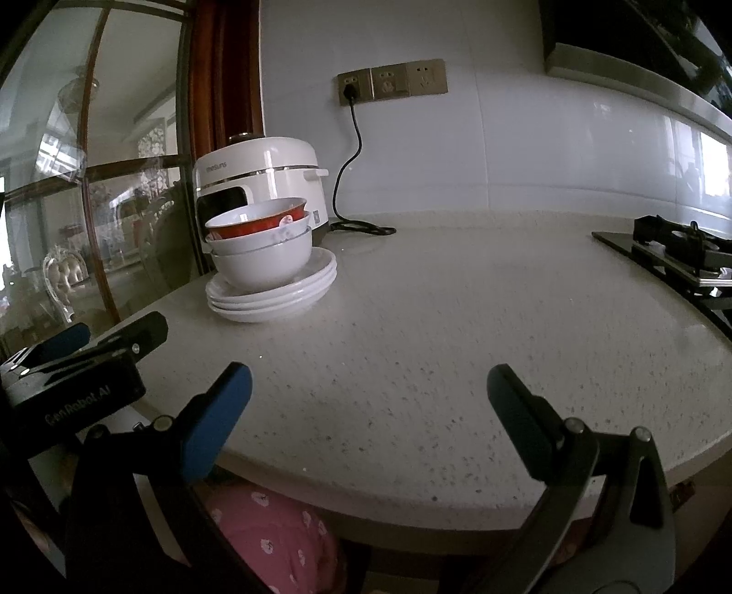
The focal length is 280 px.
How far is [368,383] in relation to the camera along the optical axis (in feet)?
0.59

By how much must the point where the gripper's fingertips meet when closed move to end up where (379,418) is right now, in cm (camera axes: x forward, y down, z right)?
(2.0, 3.1, 0.4)

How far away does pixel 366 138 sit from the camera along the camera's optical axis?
0.55m

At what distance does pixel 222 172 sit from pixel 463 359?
1.337ft

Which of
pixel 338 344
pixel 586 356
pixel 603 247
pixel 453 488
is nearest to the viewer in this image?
pixel 453 488

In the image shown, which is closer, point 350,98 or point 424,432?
point 424,432

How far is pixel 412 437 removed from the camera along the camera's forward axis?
133 mm

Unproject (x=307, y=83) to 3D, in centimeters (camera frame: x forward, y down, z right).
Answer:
(53.2, -51.4, -15.2)

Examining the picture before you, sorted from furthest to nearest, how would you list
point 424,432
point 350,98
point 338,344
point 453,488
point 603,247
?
point 350,98, point 603,247, point 338,344, point 424,432, point 453,488

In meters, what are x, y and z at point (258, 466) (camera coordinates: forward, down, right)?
(0.125, 0.091, -0.060)

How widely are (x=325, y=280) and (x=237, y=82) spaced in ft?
2.30

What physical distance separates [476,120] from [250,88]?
0.57 meters

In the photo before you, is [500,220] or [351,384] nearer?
[351,384]

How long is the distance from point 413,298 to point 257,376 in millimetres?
168

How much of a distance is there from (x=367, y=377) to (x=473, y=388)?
7.0 centimetres

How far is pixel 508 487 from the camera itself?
0.10 m

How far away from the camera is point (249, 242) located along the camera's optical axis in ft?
0.77

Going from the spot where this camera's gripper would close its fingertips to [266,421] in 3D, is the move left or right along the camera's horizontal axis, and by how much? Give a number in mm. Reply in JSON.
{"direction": "left", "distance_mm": 63}

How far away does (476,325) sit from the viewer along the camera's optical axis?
22.6 cm

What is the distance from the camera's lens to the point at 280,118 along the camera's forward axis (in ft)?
1.90

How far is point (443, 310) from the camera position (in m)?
0.26

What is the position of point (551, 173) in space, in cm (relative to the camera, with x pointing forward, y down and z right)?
(46.4, -25.6, 37.5)

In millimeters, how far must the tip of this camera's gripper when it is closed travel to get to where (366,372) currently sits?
62

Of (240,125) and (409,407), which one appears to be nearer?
(409,407)

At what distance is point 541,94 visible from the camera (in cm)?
40.3

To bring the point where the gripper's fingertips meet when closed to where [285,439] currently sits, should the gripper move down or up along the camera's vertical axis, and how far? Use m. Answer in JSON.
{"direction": "down", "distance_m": 0.042}

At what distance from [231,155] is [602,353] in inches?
19.63
